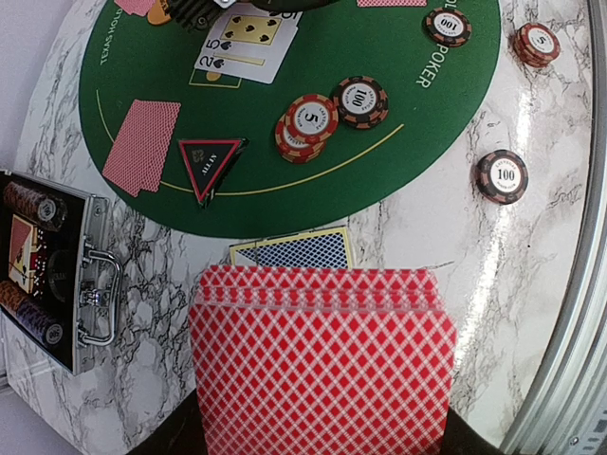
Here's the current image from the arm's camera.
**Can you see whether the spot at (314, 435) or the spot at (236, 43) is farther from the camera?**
The spot at (236, 43).

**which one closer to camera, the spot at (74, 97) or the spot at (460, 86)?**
The spot at (460, 86).

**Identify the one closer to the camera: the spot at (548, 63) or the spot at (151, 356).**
The spot at (548, 63).

